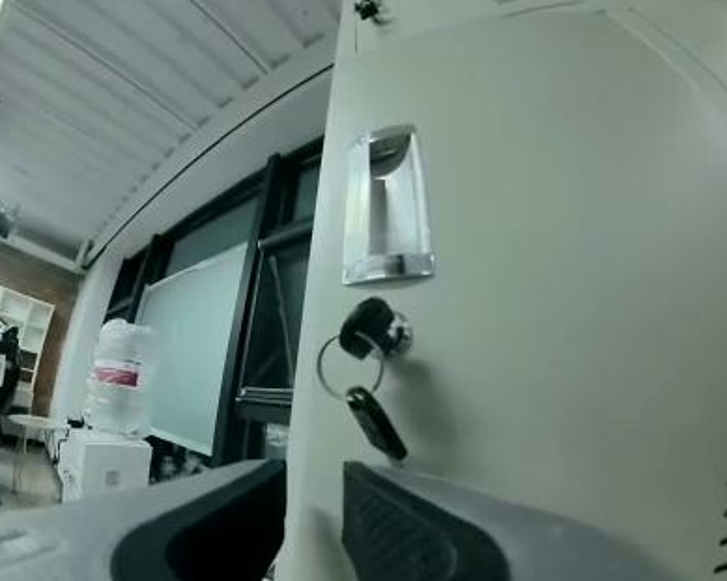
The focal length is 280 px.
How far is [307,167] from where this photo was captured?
181.5 cm

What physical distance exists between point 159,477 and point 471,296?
7.662 ft

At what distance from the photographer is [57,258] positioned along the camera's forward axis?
2.553 m

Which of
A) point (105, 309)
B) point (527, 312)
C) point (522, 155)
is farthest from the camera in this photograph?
point (105, 309)

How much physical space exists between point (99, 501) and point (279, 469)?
0.061m

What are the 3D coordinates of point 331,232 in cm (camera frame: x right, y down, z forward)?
(-2.0, -3.7, 17.9)

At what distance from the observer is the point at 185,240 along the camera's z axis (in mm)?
2375

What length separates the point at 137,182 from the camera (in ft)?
7.153

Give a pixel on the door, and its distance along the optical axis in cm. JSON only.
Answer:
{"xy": [570, 253], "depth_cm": 13.0}

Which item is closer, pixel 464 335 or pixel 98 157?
pixel 464 335

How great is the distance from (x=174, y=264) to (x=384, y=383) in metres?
2.840

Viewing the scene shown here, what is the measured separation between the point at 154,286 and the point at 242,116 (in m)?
1.740

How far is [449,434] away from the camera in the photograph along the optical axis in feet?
0.380

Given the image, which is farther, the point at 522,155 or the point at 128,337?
the point at 128,337

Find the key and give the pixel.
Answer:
[372, 400]

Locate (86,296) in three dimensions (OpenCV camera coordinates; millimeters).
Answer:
(-3370, -23, 2494)

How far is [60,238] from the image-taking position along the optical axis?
2.667m

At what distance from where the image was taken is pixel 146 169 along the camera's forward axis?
6.742 ft

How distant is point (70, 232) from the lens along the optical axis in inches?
104.41
